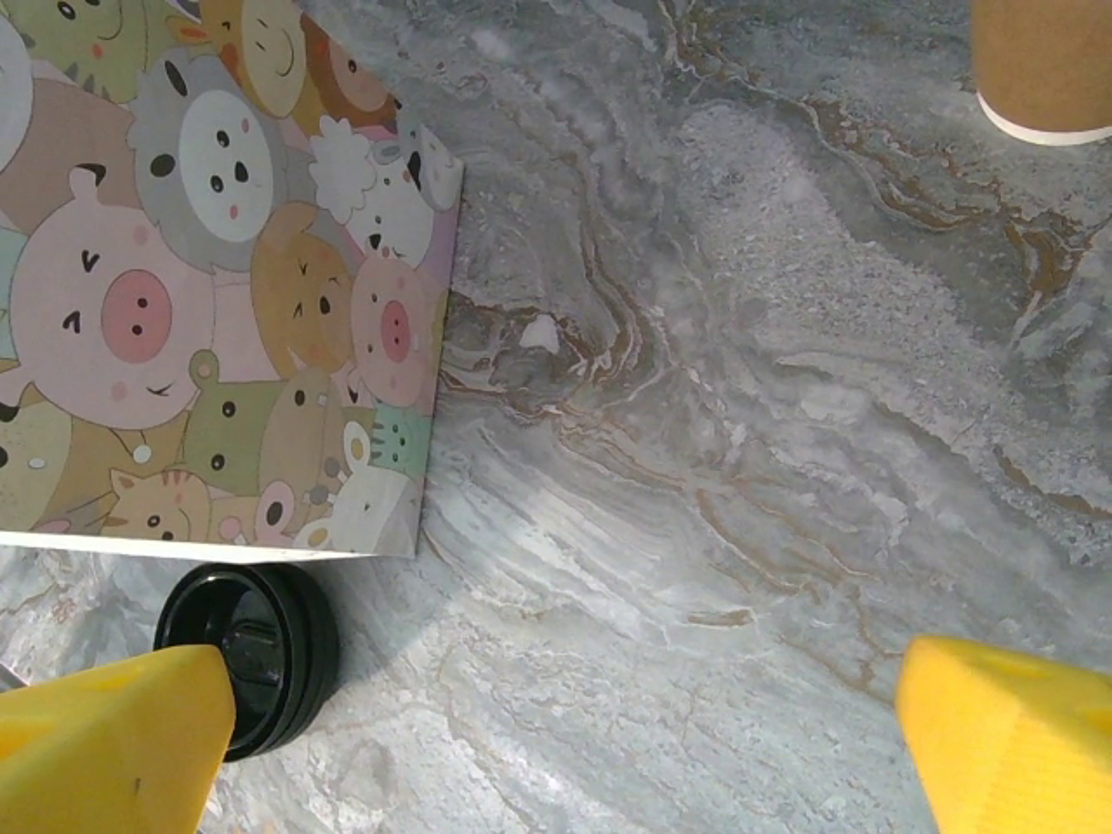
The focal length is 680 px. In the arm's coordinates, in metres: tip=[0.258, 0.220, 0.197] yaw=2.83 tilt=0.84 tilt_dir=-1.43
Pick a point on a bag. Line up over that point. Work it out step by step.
Bag: at (226, 261)
Spot straight below the gripper: (784, 637)
Gap right in the image ≈ -0.142 m
Gap up in the image ≈ 0.124 m
Image right, in the arm's axes = (cos(yaw), sin(yaw)) = (cos(2.83), sin(2.83)) = (-0.952, 0.307)
Image up, in the arm's axes = (-sin(yaw), cos(yaw)) = (-0.307, -0.952)
Move = gap right × image right + gap up × image up = -0.142 × (-0.952, 0.307) + 0.124 × (-0.307, -0.952) = (0.097, -0.162) m
Goal = tip + move = (0.258, 0.220) + (0.097, -0.162) = (0.355, 0.058) m
Length of the move = √(0.097² + (-0.162)²) = 0.189 m
Already lined up (within 0.02 m)? 0.189 ≥ 0.02, so no
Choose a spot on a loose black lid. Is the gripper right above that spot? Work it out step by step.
Loose black lid: at (252, 652)
Spot straight below the gripper: (784, 637)
Gap right in the image ≈ -0.243 m
Gap up in the image ≈ -0.005 m
Image right, in the arm's axes = (cos(yaw), sin(yaw)) = (cos(2.83), sin(2.83)) = (-0.952, 0.307)
Image up, in the arm's axes = (-sin(yaw), cos(yaw)) = (-0.307, -0.952)
Move = gap right × image right + gap up × image up = -0.243 × (-0.952, 0.307) + (-0.005) × (-0.307, -0.952) = (0.233, -0.070) m
Goal = tip + move = (0.258, 0.220) + (0.233, -0.070) = (0.491, 0.150) m
Length of the move = √(0.233² + (-0.070)²) = 0.243 m
Lined up (within 0.02 m)? 0.243 ≥ 0.02, so no
